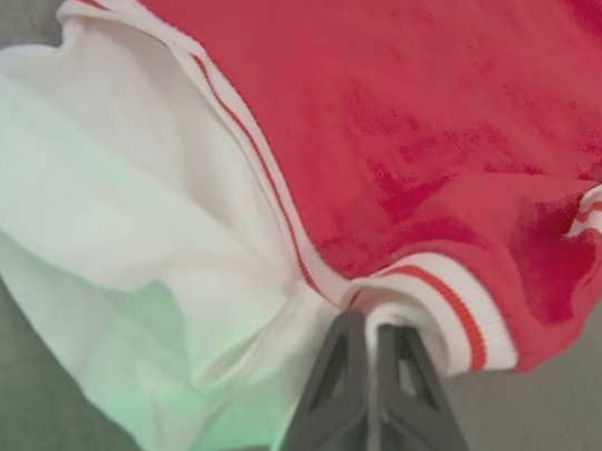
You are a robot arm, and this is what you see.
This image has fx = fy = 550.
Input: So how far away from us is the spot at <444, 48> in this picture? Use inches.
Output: about 8.3 in
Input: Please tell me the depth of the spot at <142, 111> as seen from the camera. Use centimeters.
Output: about 14.0 cm
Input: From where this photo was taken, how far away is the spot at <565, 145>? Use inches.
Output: about 8.6 in
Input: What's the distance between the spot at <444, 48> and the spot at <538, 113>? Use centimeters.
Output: about 5.0 cm
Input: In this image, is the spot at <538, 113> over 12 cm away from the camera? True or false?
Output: true
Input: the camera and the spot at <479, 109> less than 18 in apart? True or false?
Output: true
